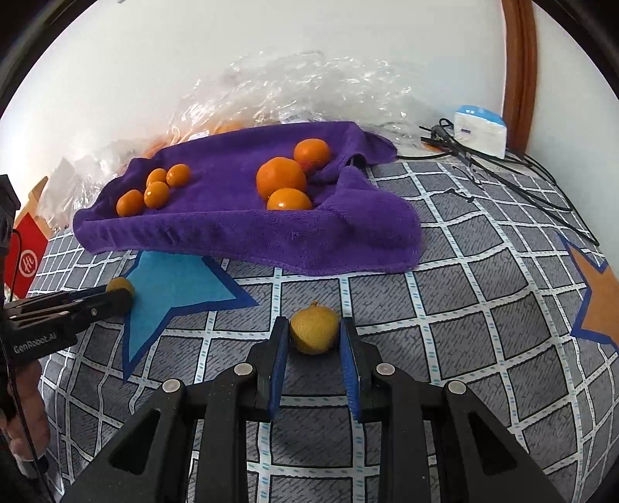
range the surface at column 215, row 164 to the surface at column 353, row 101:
23.8cm
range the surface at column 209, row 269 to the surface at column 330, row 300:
9.4cm
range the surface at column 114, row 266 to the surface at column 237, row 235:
16.1cm
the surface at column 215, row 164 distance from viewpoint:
29.5cm
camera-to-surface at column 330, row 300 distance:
14.0cm
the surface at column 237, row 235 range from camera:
15.6cm
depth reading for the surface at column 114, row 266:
18.6cm
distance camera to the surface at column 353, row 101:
31.9cm
